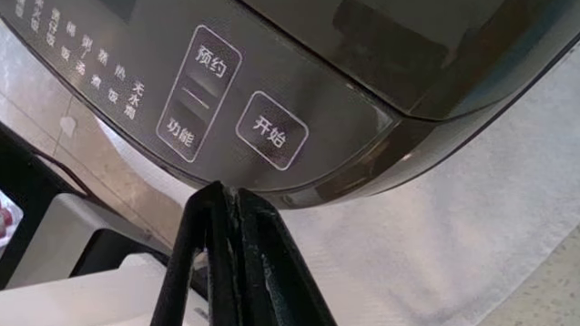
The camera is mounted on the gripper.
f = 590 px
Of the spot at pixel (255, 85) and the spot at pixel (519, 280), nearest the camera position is the spot at pixel (255, 85).
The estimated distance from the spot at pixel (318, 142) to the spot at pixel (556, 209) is 21.5 cm.
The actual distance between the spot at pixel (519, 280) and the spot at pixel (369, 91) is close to 23.6 cm.
